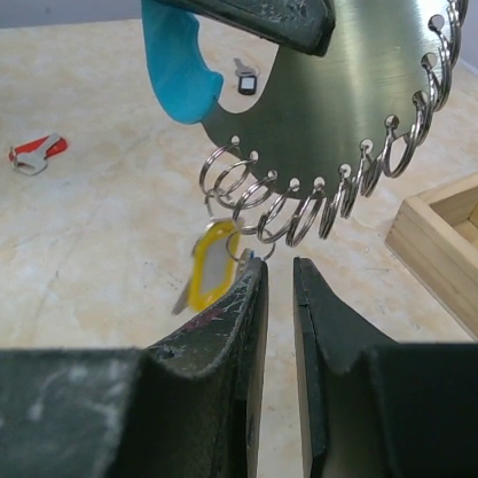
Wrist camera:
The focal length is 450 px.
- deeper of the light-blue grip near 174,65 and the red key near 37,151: The red key
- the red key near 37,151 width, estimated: 4.5 centimetres
